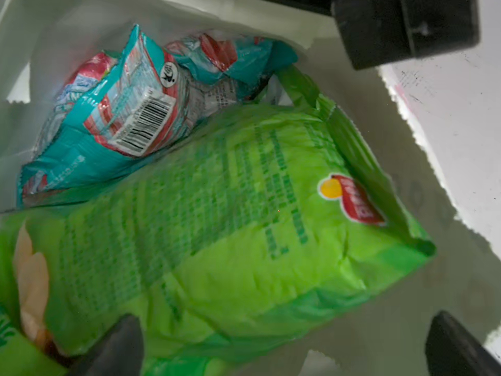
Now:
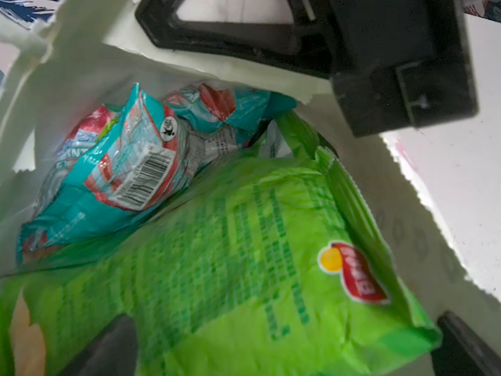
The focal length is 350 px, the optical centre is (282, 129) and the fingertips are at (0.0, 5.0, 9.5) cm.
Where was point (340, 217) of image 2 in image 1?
[339, 156]
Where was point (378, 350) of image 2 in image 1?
[374, 265]
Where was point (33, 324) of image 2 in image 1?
[36, 252]
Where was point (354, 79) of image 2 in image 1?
[356, 4]
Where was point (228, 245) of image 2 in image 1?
[228, 178]
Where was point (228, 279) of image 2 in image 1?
[228, 207]
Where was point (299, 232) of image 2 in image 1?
[299, 166]
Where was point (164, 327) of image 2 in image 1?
[165, 251]
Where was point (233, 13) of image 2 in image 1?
out of view
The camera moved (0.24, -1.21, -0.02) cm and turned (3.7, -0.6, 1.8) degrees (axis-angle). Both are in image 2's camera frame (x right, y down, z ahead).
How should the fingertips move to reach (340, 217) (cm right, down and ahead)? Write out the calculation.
Match in image 1: (339, 156)
Lens distortion: small, but non-square pixels can throw off triangulation
Estimated depth ≈ 11.7 cm
Right of the camera = (x − centre x) × depth ÷ focal length = (340 − 282) × 11.7 ÷ 350 = 1.9 cm
Down from the camera = (y − centre y) × depth ÷ focal length = (217 − 129) × 11.7 ÷ 350 = 2.9 cm
Offset = (right, down, depth) − fingertips = (1.9, 2.9, 11.7) − (0.0, 5.0, 9.5) = (1.9, -2.1, 2.2) cm
Would closing now pinch that exact spot? no
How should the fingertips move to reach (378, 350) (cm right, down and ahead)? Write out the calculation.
Match in image 1: (374, 265)
Lens distortion: small, but non-square pixels can throw off triangulation
Estimated depth ≈ 7.8 cm
Right of the camera ≈ 2.2 cm
Down from the camera ≈ 4.6 cm
Offset = (right, down, depth) − fingertips = (2.2, 4.6, 7.8) − (0.0, 5.0, 9.5) = (2.2, -0.4, -1.7) cm
Would closing now pinch that exact spot? maybe
